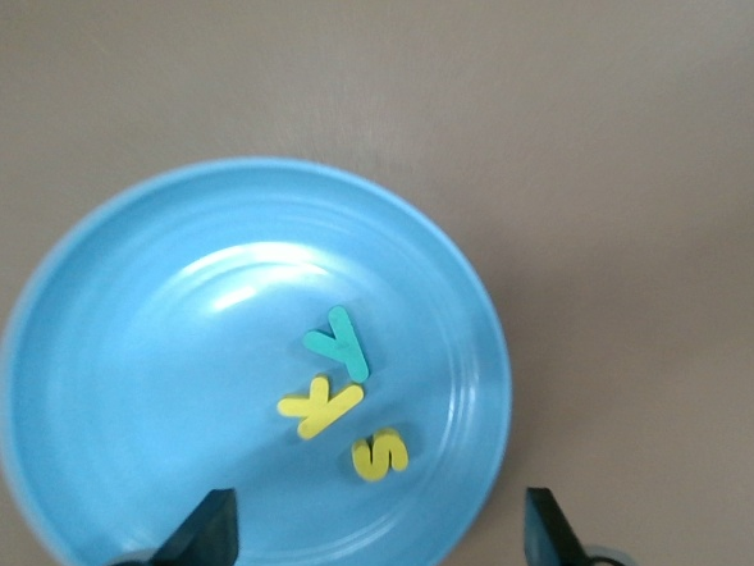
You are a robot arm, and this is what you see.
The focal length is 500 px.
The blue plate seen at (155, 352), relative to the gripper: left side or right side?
Left
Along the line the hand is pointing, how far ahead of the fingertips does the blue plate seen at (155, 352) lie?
4.6 cm
